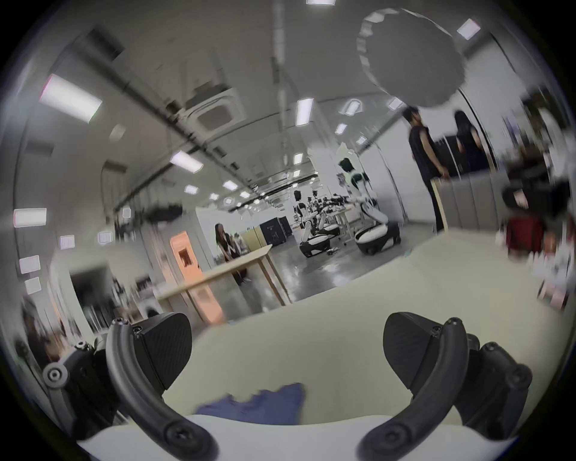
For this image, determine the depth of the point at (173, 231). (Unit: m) ~6.67 metres.
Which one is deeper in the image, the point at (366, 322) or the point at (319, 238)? The point at (319, 238).
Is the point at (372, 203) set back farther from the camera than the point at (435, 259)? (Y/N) Y.
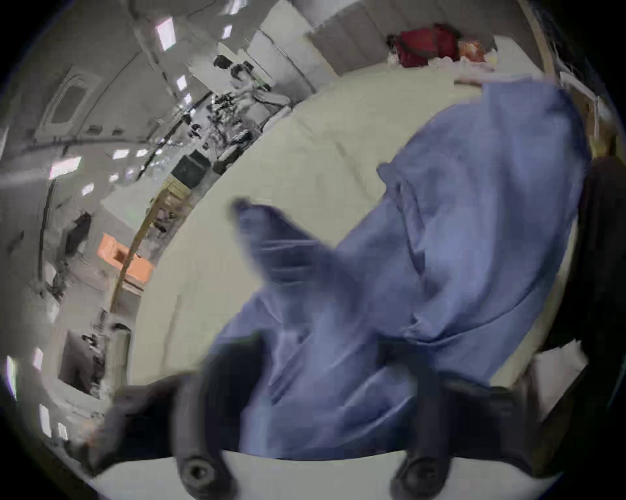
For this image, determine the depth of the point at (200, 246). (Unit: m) ~0.43 metres.
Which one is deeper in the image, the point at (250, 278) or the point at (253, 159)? The point at (253, 159).
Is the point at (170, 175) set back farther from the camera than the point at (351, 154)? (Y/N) Y.
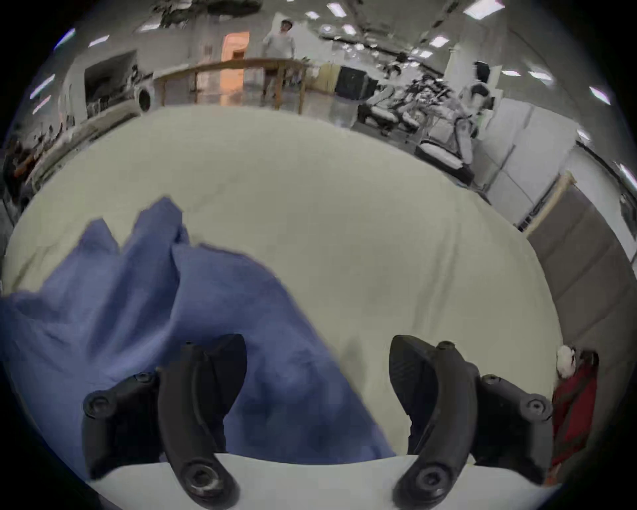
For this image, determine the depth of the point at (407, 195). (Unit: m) ~0.30 metres.
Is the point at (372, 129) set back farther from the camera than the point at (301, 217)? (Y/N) Y.
